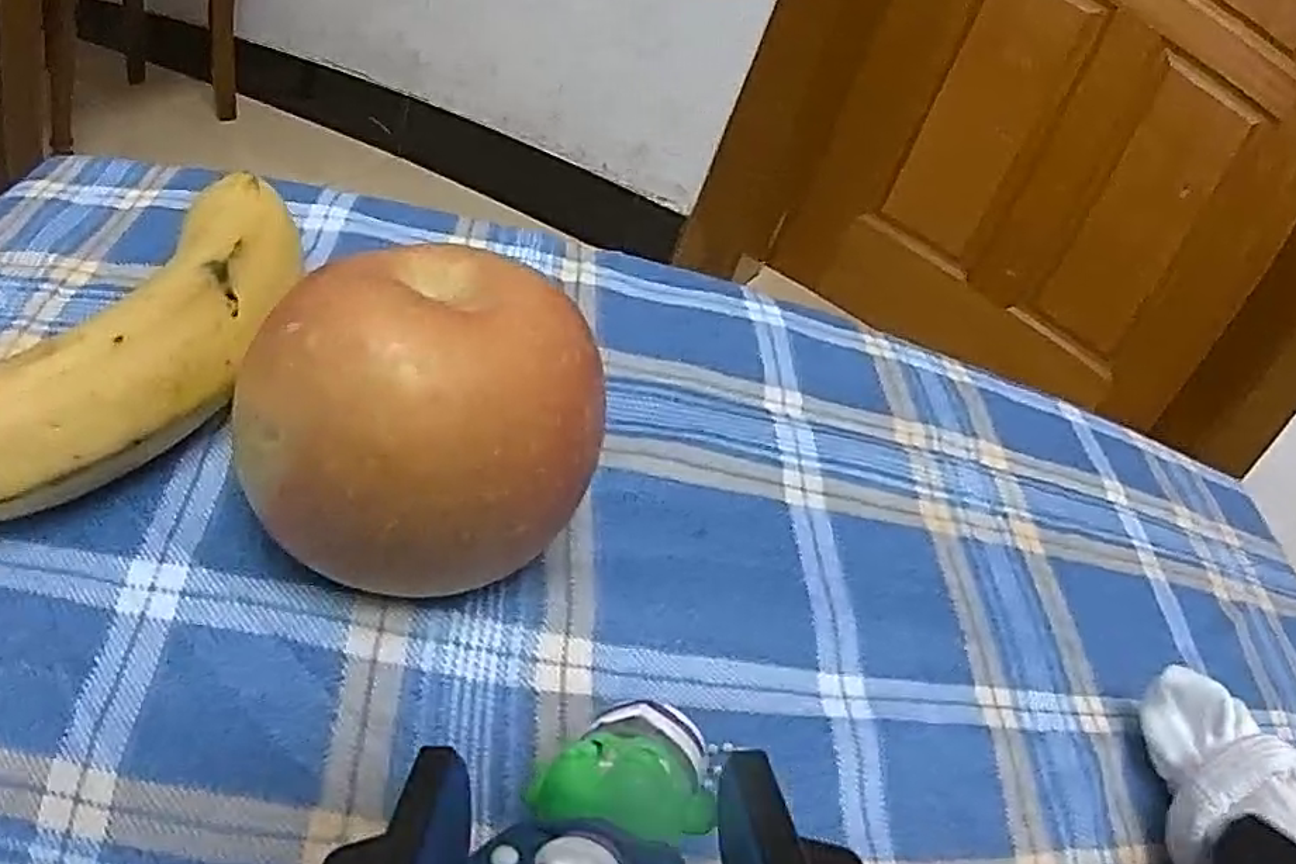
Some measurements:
To reach the banana at x=47, y=424 starting at the small green toy at x=625, y=791, which would be the wrong way to move in the image, left or right? Answer: right
If the arms must not cross, with one working from the image's left and the other from its right, which object goes to the right arm, the apple at x=421, y=397 or the banana at x=47, y=424? Answer: the apple
Turn this picture upside down. Is the apple at x=421, y=397 then on the left or right of the small green toy at x=625, y=791? Answer: right
If a horizontal line sweeps down the photo from its top edge, which would it touch first, the banana at x=47, y=424 or the small green toy at x=625, y=791? Answer: the banana
Tearing strips off a print of this image starting at its bottom, which of the small green toy at x=625, y=791 or the apple at x=421, y=397 is torn away first? Answer: the small green toy
Which would take more wrapping paper to cover completely, the small green toy at x=625, y=791 or the apple at x=421, y=397? Answer: the apple
